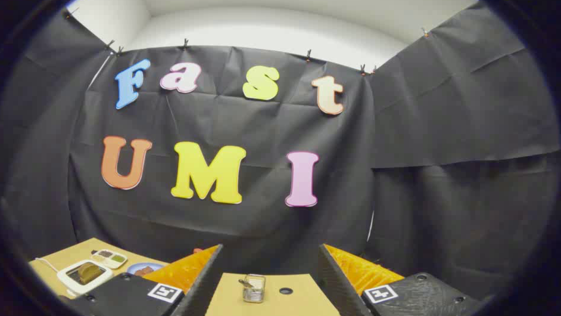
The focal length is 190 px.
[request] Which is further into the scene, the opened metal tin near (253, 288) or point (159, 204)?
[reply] point (159, 204)
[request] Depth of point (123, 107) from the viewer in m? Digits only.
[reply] 0.813
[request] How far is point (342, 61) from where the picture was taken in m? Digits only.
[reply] 1.105
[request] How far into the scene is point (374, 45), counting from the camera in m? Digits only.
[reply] 1.191
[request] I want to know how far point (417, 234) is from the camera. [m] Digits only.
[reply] 0.603
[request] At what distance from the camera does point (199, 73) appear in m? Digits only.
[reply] 0.943
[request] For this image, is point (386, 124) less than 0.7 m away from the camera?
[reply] no
